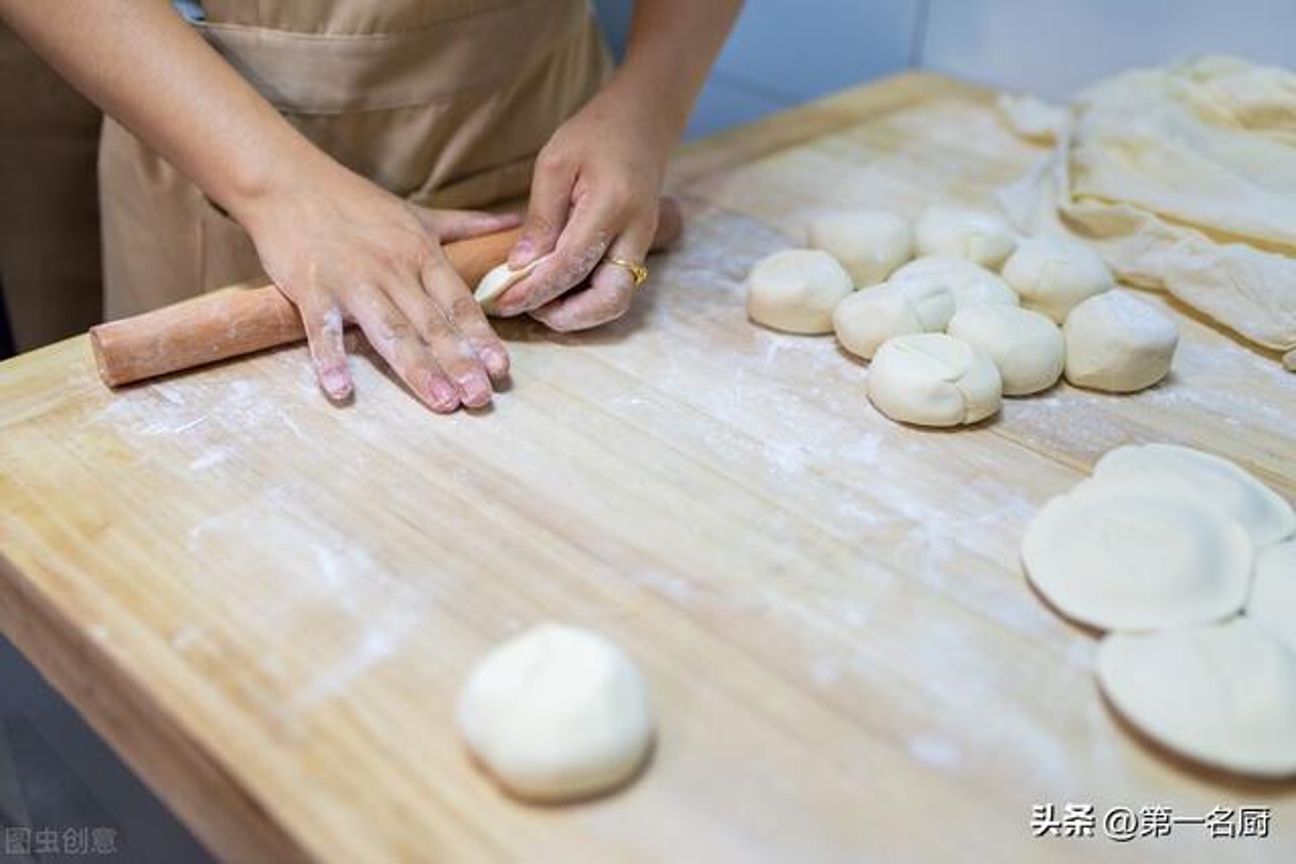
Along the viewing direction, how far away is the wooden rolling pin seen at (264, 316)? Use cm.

About 101.2 cm.

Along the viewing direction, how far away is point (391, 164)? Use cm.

About 114.7 cm.

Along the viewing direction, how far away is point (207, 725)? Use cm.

About 79.8 cm.

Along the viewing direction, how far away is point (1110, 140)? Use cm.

About 126.4 cm.

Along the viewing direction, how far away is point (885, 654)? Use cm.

About 84.9 cm.

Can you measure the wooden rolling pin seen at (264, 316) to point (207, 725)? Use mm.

About 289 mm.

